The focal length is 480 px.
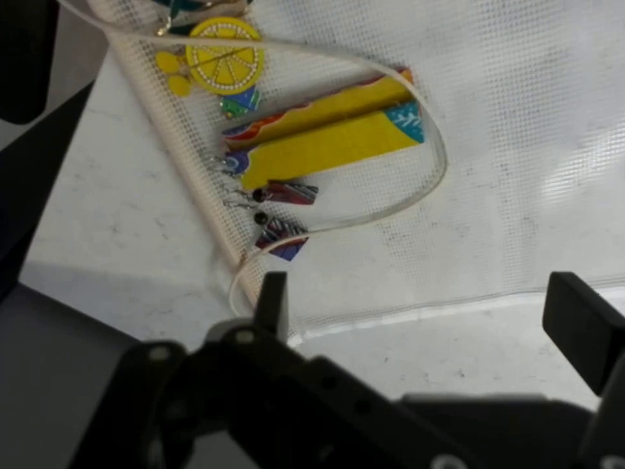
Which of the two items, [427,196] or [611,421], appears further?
[427,196]

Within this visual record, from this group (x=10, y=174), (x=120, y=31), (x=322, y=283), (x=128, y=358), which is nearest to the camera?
(x=128, y=358)

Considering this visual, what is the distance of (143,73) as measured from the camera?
9.35 inches

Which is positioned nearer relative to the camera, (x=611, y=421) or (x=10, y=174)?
(x=611, y=421)

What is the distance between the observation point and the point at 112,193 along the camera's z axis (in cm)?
28.9

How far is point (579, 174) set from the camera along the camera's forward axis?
0.25m

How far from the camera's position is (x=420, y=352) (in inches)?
13.92

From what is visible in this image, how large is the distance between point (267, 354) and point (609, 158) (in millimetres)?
220

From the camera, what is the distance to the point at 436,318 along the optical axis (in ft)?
1.08

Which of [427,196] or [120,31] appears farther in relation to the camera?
[427,196]

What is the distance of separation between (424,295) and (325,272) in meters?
0.07

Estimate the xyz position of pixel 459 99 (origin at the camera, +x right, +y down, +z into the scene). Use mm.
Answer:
(72, -66, 232)

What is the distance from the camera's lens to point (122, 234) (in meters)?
0.31

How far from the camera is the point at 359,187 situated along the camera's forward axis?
0.27m

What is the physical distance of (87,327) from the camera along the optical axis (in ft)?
1.21

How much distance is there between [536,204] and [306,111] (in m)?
0.14

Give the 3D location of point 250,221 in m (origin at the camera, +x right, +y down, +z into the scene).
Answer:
(-0.038, -0.008, 0.294)

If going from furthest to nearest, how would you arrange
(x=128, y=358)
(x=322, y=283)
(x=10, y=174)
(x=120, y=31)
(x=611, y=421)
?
(x=10, y=174) → (x=322, y=283) → (x=120, y=31) → (x=128, y=358) → (x=611, y=421)

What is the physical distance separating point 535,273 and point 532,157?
0.275ft

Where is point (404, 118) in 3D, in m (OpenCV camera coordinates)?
(0.045, -0.057, 0.234)

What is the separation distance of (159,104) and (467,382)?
0.30m

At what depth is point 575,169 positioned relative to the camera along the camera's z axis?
248 mm

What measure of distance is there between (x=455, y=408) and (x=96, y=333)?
343mm
